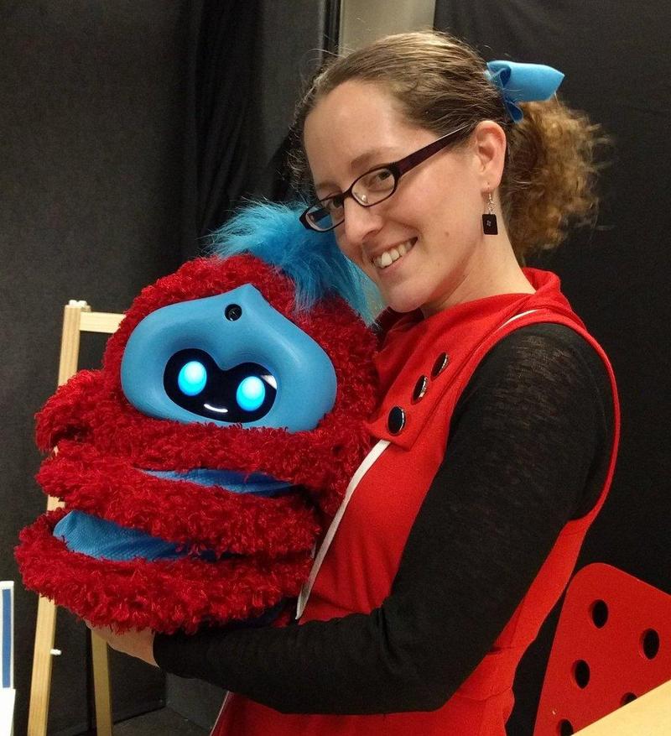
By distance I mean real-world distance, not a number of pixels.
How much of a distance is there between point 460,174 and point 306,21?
1.38 meters

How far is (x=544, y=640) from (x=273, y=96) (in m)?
1.59

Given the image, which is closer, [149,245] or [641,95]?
[641,95]

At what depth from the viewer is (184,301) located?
0.84 m

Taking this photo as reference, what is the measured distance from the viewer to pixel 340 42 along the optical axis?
197cm

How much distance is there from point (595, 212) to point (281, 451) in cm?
113

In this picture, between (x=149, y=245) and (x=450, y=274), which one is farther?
(x=149, y=245)

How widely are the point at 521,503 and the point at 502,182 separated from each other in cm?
44

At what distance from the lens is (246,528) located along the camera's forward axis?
0.71 meters

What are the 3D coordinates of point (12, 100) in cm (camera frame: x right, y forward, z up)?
(-78, 172, 65)

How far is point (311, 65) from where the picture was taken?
194 cm

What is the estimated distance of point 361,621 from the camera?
652mm

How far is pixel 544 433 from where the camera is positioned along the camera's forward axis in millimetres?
604

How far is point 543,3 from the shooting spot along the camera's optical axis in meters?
1.61

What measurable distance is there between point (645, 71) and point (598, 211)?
11.6 inches

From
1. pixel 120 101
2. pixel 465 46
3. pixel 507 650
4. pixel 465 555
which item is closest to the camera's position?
pixel 465 555

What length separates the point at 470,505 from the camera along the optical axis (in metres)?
0.60

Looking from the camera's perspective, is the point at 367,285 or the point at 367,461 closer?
the point at 367,461

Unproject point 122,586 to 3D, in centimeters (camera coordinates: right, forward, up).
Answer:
(-21, 70, -22)

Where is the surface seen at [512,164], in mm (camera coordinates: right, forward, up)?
(222, 886, 255)

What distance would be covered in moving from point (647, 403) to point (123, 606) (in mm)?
1216

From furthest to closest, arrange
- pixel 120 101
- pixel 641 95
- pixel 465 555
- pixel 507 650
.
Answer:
1. pixel 120 101
2. pixel 641 95
3. pixel 507 650
4. pixel 465 555

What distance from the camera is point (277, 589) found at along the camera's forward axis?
742 mm
